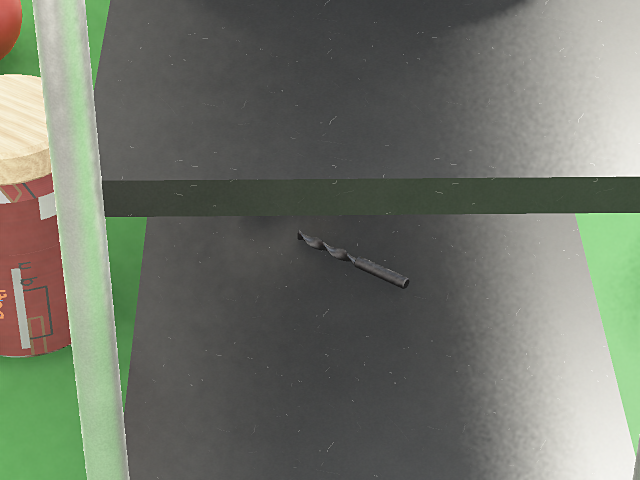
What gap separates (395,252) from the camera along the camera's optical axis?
0.699 m

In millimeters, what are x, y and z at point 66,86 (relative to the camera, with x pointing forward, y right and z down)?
(461, -72, -44)

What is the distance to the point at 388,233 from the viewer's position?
71.0cm

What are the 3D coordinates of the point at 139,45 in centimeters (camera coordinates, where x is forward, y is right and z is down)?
(55.5, -6.2, -6.7)

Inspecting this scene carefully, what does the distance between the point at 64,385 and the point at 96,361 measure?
132 millimetres

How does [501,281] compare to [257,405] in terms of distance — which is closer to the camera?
[257,405]

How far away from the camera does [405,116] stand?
1.703ft

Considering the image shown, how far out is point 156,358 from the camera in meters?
0.642

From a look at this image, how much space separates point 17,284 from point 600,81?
24.2cm

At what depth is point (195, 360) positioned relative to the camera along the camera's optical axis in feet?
2.104

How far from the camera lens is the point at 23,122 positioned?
61.9 cm

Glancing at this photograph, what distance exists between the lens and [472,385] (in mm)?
630

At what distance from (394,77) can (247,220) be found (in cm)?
19.3

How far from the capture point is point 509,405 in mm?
621

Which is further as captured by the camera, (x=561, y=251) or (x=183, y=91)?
(x=561, y=251)

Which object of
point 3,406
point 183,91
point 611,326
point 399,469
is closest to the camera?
point 183,91

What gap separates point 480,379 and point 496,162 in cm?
15.6

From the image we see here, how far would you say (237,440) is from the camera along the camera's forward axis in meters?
0.605

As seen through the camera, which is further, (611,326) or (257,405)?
(611,326)

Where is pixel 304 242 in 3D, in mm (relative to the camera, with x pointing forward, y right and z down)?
(705, -7, 1)

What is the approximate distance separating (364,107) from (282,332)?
157mm

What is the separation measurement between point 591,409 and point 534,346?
0.135 feet

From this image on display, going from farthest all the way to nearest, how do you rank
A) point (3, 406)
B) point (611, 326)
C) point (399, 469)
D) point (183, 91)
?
1. point (611, 326)
2. point (3, 406)
3. point (399, 469)
4. point (183, 91)
